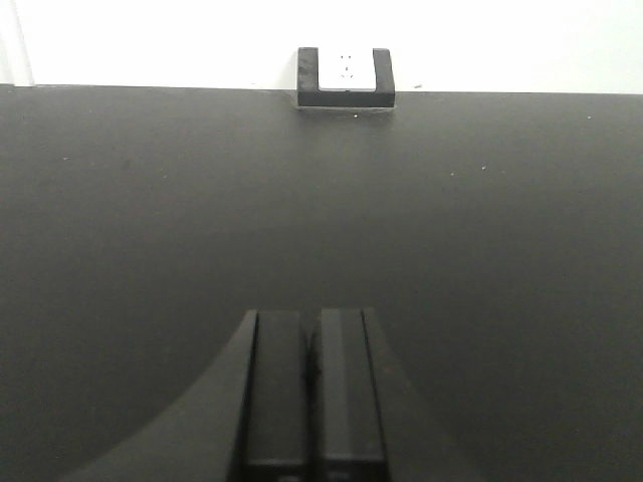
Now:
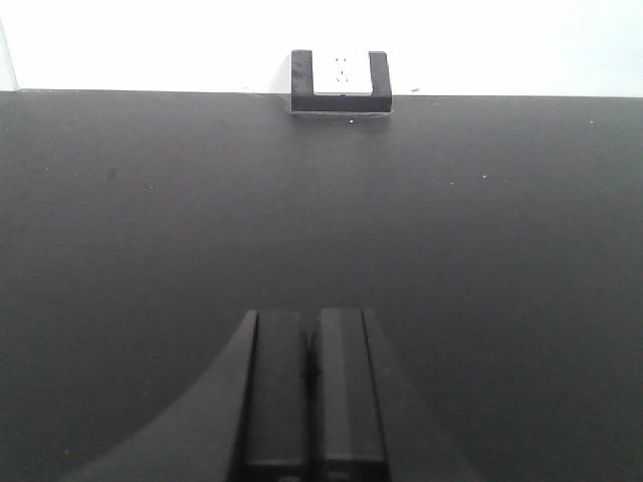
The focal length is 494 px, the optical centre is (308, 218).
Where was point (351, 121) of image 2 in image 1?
[355, 115]
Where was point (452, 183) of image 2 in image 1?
[453, 173]
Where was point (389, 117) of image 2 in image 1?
[392, 112]
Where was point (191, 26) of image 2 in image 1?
[201, 24]
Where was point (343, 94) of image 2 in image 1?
[347, 90]
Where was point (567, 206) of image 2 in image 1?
[562, 195]
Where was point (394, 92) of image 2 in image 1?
[397, 89]
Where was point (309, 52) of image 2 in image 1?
[315, 49]
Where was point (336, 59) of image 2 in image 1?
[341, 56]
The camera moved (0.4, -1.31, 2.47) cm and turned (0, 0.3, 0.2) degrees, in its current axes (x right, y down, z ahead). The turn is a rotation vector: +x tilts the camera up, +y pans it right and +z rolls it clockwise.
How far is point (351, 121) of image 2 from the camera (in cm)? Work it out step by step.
Same point in image 1: (355, 115)
Lens distortion: small
Without the rotation = (355, 115) rotated by (0, -0.3, -0.2) degrees = (352, 115)
Parallax in y = 115 − 121 = -6 px, too small to triangulate
Estimated depth ≈ 69.6 cm
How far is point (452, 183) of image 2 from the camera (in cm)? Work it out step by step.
Same point in image 1: (453, 173)
Lens distortion: small
Without the rotation = (453, 173) rotated by (0, -0.3, -0.2) degrees = (450, 173)
Parallax in y = 173 − 183 = -10 px
Pixels from centre = 173 − 218 = -45 px
Depth = (focal length × move down − pixels from centre × move ahead) / parallax = (494 × (-1.31) − (-45) × 2.47) / (-10) = (-647.14 − (-111.15)) / (-10) = -535.99 / (-10) = 53.6 cm
